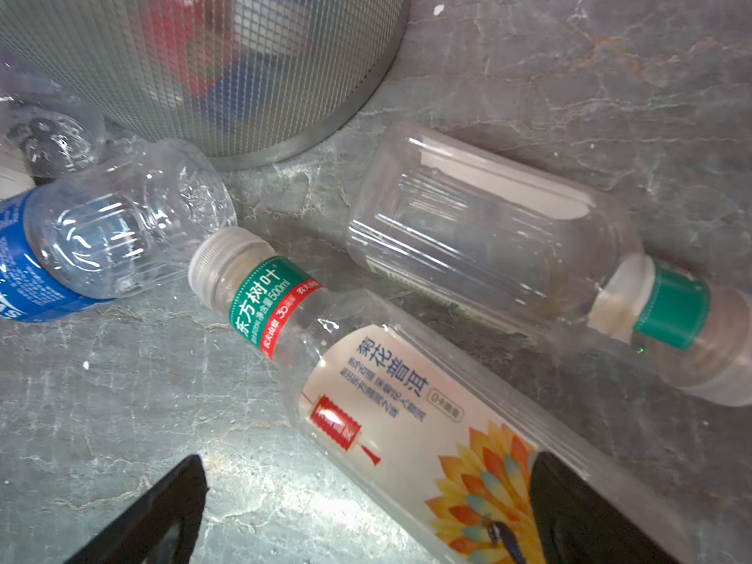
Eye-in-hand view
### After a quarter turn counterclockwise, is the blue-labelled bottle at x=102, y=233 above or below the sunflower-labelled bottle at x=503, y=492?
Below

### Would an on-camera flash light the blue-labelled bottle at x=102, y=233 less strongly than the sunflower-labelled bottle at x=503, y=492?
Yes

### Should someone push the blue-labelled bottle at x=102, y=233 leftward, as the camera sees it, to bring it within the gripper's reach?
No

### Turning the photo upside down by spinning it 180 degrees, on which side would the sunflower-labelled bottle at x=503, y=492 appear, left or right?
Left

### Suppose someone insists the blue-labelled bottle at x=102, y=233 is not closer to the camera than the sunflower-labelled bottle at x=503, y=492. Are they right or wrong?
Right

